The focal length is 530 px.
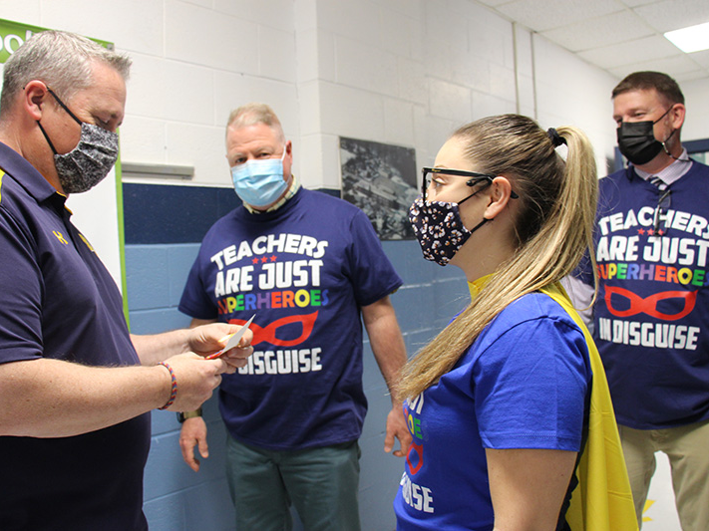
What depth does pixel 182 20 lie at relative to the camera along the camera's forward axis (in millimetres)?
2011

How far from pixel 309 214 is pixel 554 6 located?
279 cm

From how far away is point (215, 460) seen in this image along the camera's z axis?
6.63ft

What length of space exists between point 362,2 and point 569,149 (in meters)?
1.88

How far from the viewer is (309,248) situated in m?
1.80

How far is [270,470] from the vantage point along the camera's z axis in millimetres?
1769

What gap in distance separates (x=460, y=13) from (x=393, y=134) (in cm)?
116

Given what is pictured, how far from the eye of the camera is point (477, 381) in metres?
0.87

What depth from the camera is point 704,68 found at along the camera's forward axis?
5.31m

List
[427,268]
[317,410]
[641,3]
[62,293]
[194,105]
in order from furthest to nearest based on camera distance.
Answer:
[641,3] → [427,268] → [194,105] → [317,410] → [62,293]

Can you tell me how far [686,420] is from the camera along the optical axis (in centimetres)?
182

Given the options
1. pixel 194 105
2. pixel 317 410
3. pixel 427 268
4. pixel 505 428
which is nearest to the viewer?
pixel 505 428

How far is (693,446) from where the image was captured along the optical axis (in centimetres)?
182

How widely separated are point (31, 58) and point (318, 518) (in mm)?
1516

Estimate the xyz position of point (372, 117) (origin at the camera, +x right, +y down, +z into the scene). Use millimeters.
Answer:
(86, -715, 2575)

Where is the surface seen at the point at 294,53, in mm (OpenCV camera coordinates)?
(-269, -956, 2404)

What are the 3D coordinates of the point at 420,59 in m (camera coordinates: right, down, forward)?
(0.36, -1.12, 2.90)

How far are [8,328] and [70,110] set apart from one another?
1.74 ft

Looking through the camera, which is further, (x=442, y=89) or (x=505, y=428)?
(x=442, y=89)

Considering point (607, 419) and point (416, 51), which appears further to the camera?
point (416, 51)

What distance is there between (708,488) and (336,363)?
4.32 ft

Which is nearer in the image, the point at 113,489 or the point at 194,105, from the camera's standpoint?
the point at 113,489

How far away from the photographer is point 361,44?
8.30 feet
